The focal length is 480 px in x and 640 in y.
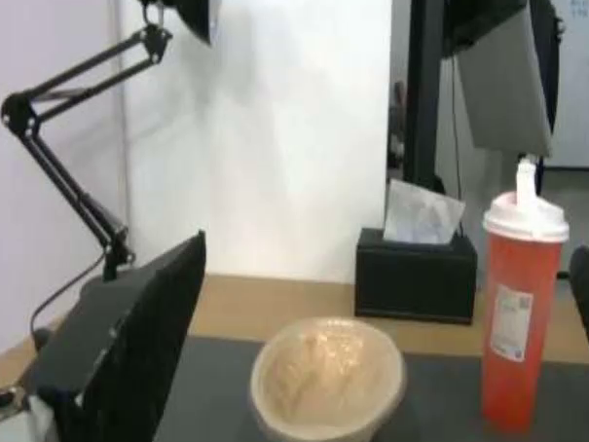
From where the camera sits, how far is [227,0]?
3.057ft

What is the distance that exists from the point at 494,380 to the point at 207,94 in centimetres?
68.3

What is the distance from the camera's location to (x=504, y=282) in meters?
0.47

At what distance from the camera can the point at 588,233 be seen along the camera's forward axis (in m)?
2.60

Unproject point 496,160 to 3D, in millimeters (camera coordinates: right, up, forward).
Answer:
(1213, 279, 2758)

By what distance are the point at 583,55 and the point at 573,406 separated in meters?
2.42

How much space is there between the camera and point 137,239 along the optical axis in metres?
1.03

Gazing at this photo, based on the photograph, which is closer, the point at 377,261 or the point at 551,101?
the point at 377,261

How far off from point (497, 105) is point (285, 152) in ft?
4.35

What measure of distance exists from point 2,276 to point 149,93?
1.406 ft

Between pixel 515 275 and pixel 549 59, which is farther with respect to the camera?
pixel 549 59

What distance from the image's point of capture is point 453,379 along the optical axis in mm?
591

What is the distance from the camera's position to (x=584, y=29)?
95.19 inches

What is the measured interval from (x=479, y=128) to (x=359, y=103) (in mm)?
1372

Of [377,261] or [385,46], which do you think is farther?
[385,46]

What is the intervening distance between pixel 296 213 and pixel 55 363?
866mm

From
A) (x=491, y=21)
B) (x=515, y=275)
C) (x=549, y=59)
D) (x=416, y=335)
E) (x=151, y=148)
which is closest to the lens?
(x=515, y=275)

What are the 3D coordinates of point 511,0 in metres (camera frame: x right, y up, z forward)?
(0.382, 0.292, 0.813)

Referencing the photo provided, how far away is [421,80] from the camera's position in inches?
33.17

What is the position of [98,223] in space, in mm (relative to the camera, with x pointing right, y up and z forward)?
(-323, -5, 829)

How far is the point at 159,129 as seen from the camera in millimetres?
989

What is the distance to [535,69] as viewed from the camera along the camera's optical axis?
1.70 m

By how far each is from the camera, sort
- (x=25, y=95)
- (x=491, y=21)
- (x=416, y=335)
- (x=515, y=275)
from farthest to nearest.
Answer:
(x=491, y=21), (x=25, y=95), (x=416, y=335), (x=515, y=275)
